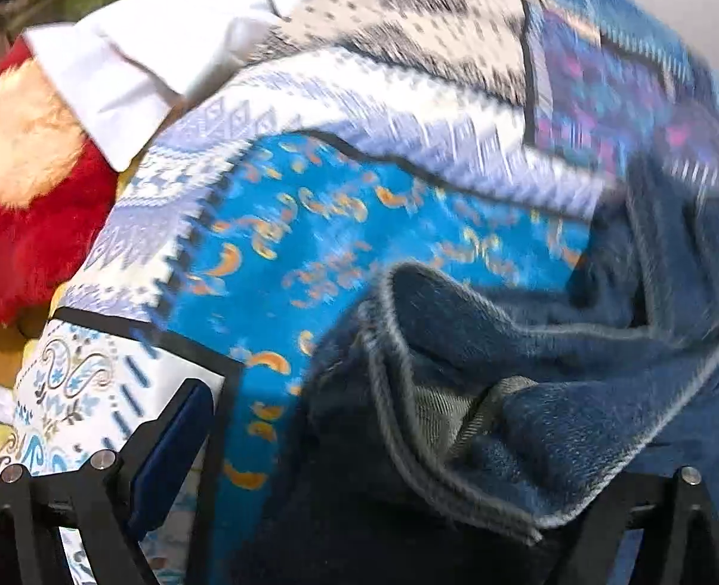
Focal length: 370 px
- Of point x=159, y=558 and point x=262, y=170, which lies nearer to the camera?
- point x=159, y=558
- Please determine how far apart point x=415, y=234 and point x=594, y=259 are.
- about 90 mm
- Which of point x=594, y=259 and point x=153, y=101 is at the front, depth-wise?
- point x=594, y=259
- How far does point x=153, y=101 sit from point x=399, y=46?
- about 190 mm
